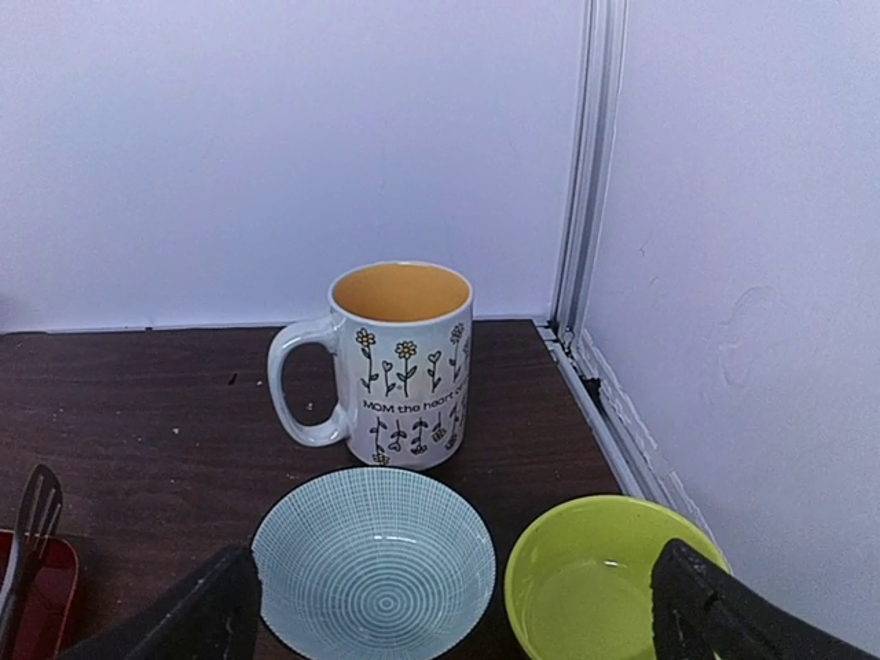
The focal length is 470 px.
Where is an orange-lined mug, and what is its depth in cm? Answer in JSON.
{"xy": [395, 329], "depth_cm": 24.2}
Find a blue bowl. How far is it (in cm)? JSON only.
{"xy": [374, 557], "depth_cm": 22.4}
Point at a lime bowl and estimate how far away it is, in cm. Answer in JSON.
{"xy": [582, 563], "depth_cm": 22.8}
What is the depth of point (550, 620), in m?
0.202
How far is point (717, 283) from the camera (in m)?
0.285
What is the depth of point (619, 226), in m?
0.424
